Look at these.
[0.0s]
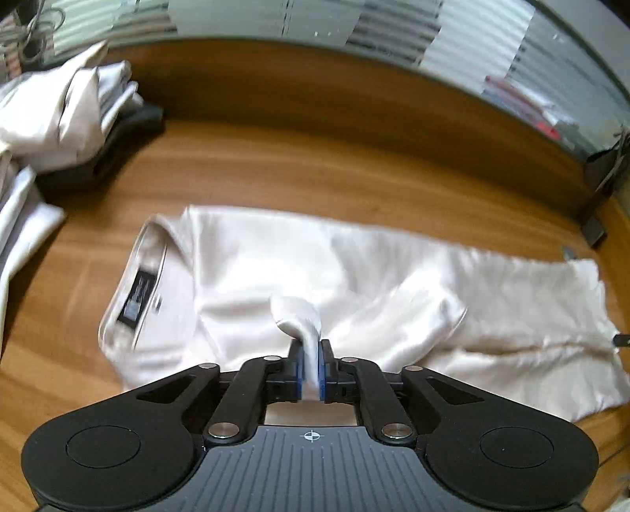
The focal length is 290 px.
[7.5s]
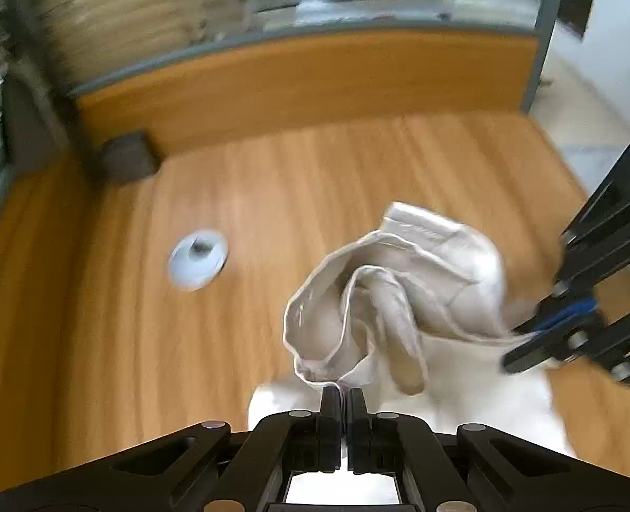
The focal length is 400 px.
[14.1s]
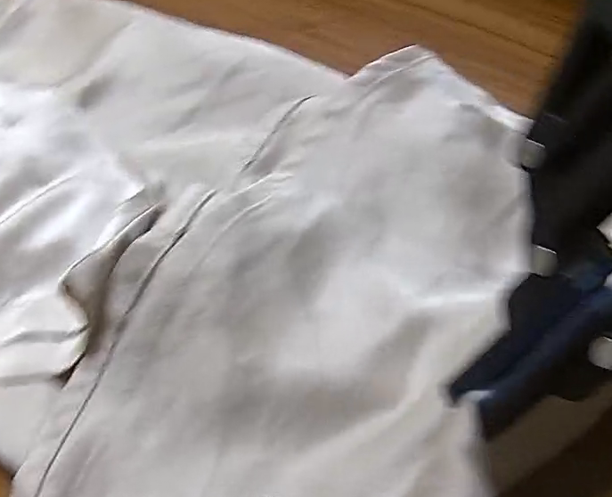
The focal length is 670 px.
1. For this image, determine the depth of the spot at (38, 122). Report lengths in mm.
290 millimetres.
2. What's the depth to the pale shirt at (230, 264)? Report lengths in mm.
228 millimetres.
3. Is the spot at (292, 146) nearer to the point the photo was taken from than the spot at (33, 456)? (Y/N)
N.
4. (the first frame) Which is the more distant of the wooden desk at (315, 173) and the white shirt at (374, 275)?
The wooden desk.
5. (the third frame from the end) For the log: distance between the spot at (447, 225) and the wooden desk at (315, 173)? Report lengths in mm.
157 millimetres.
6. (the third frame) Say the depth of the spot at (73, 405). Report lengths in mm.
207 millimetres.
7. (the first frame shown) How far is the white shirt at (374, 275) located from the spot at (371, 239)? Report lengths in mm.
37 millimetres.
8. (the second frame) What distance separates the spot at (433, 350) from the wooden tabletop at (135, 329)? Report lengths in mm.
234 millimetres.
